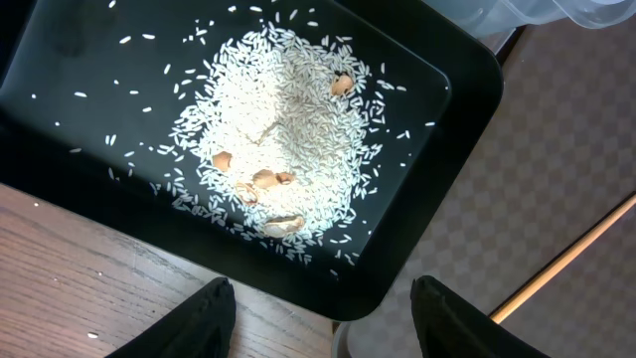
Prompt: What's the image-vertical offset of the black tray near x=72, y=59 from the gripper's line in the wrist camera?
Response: up 53 mm

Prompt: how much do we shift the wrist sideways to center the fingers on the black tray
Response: left 146 mm

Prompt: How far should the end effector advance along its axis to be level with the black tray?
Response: 129 mm

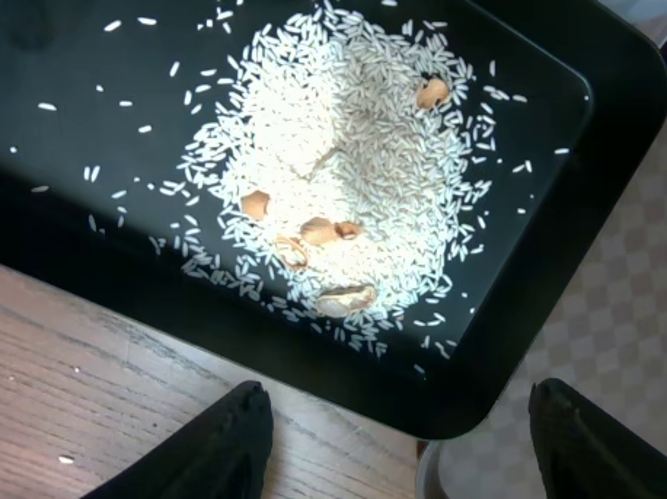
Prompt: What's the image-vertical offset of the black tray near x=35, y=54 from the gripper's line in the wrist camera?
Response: up 56 mm

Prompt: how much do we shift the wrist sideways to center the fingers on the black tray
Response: left 144 mm

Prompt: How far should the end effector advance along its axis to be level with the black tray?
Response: 129 mm

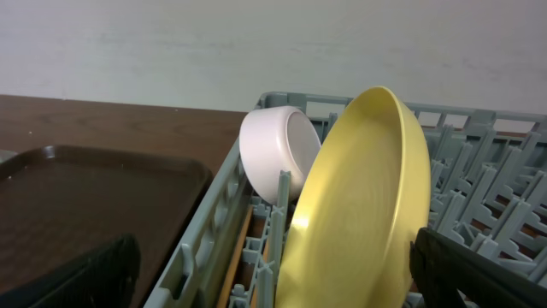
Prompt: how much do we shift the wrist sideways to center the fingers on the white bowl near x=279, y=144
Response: right 8 mm

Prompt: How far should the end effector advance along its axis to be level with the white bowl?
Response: 186 mm

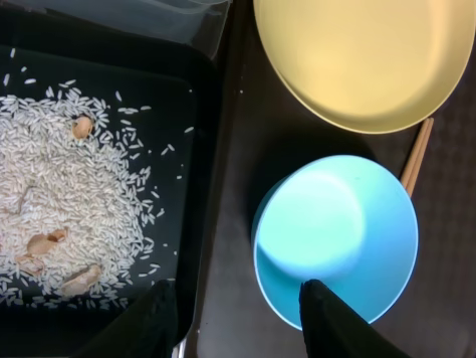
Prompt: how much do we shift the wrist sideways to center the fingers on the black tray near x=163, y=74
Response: left 49 mm

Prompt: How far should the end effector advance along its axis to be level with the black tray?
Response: 161 mm

